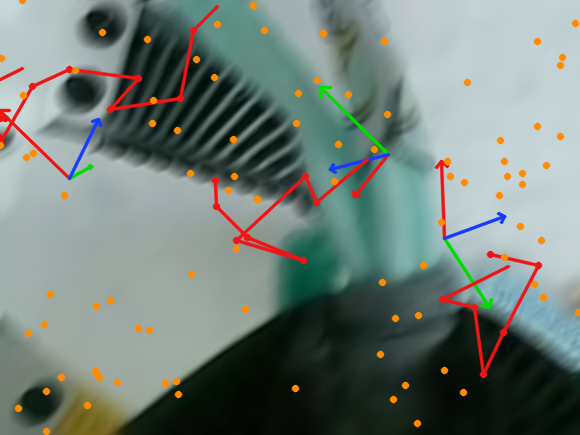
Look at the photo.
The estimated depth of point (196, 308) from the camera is 0.324 m.
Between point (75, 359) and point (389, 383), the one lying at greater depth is point (75, 359).
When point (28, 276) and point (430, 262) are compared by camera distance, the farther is point (28, 276).
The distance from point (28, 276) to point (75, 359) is 0.030 m.
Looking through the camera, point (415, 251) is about 0.125 m away.
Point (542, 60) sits 0.347 m from the camera.
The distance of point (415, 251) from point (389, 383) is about 0.017 m.
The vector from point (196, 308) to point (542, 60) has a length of 0.154 m.
